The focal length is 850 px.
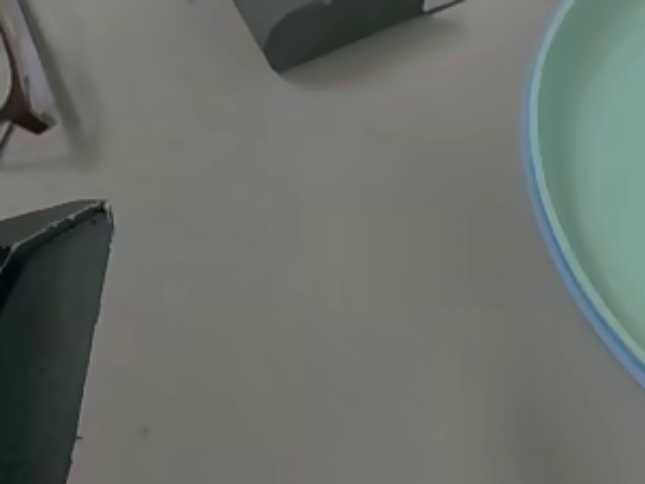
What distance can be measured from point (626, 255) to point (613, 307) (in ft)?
0.056

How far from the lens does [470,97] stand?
9.69 inches

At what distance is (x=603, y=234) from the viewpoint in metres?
0.226

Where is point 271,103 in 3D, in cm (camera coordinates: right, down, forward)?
(-1.5, -4.1, 24.7)

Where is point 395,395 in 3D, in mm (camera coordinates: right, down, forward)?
(18, 37, 215)

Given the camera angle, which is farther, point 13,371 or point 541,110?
point 541,110

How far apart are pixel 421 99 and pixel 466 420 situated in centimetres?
9.2

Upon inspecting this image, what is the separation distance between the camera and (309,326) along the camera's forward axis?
0.222 meters

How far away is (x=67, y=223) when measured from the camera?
0.288 ft

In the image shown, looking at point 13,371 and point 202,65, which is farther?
point 202,65

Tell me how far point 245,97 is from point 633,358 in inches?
4.99

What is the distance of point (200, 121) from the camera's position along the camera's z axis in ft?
0.799

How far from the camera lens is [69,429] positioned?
9.2cm

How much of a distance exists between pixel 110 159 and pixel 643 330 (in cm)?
14.8

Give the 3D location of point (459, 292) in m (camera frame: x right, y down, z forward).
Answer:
(0.035, 0.013, 0.224)

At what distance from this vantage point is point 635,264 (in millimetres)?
223

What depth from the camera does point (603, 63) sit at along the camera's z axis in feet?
0.785

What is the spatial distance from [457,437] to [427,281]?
0.130 feet

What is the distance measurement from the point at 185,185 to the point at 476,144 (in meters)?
0.083

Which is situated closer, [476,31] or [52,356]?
[52,356]

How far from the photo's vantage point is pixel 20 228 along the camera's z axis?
3.50 inches
